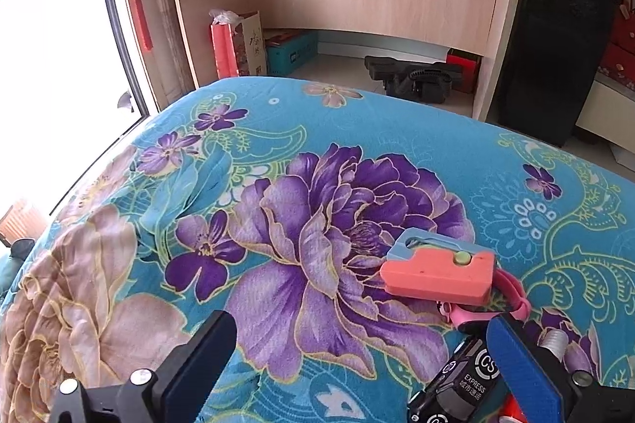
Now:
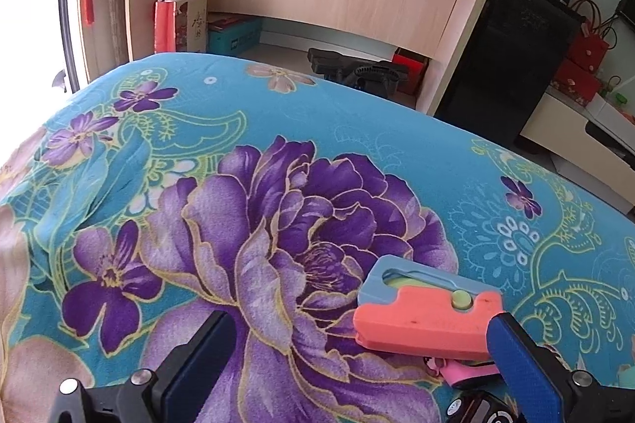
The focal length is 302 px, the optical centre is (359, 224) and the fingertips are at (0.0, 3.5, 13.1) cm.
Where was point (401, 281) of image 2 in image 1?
[420, 245]
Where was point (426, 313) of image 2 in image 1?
[432, 266]
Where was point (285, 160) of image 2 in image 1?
[338, 162]
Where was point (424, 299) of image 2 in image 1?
[433, 257]
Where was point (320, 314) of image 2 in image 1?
[359, 271]
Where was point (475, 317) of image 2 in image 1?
[470, 269]
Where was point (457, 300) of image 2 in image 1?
[459, 258]
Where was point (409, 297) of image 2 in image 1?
[421, 256]
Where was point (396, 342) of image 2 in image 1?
[410, 287]
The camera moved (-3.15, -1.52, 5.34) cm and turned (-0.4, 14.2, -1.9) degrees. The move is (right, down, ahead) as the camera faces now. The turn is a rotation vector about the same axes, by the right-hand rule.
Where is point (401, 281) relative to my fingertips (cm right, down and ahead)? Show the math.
In image 1: (420, 245)
Lens distortion: small
Corrected for the turn = (420, 245) rotated by (0.4, -14.2, 1.9) degrees = (344, 243)
Disparity in x = 344 - 401 = -57 px
Pixels from centre = 344 - 359 = -15 px
Depth = (focal length · move right - pixels from centre · move ahead) / disparity = (302 · (-3.15) - (-15) · 5.34) / (-57) = (-951.3 - (-80.1)) / (-57) = -871.2 / (-57) = 15.3 cm
Right of the camera = (x - centre x) · depth / focal length = (401 - 359) · 15.3 / 302 = 2.1 cm
Down from the camera = (y - centre y) · depth / focal length = (281 - 224) · 15.3 / 302 = 2.9 cm
From the fingertips = (right, down, depth) - fingertips = (2.1, 2.9, 15.3) - (0.0, 3.5, 13.1) = (2.1, -0.6, 2.2) cm
Between the fingers? no
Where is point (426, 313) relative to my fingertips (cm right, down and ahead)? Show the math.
In image 1: (432, 266)
Lens distortion: small
Corrected for the turn = (432, 266) rotated by (0.4, -14.2, 1.9) degrees = (354, 264)
Disparity in x = 354 - 426 = -72 px
Pixels from centre = 354 - 359 = -5 px
Depth = (focal length · move right - pixels from centre · move ahead) / disparity = (302 · (-3.15) - (-5) · 5.34) / (-72) = (-951.3 - (-26.7)) / (-72) = -924.6 / (-72) = 12.8 cm
Right of the camera ≈ 3.0 cm
Down from the camera ≈ 3.9 cm
From the fingertips = (right, down, depth) - fingertips = (3.0, 3.9, 12.8) - (0.0, 3.5, 13.1) = (3.0, 0.4, -0.3) cm
Between the fingers? maybe
